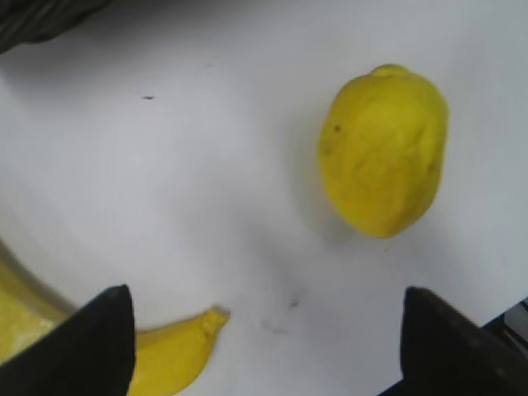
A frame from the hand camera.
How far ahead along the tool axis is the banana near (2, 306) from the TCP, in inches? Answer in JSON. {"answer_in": 3.9}
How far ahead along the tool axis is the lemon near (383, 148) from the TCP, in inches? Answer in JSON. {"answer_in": 3.9}
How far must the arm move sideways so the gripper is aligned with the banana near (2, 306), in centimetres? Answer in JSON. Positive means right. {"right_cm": -12.8}
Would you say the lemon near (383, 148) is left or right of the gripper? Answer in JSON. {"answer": "right"}
